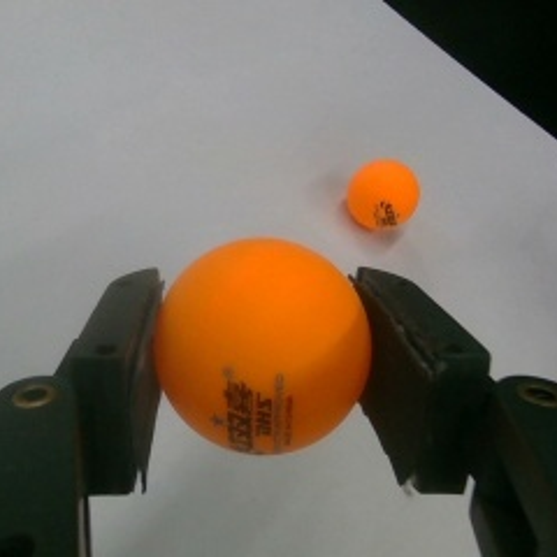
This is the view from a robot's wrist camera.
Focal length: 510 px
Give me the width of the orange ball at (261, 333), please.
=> I'd put it at 3.5 cm.
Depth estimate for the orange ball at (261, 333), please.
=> Somewhere near 6.9 cm.
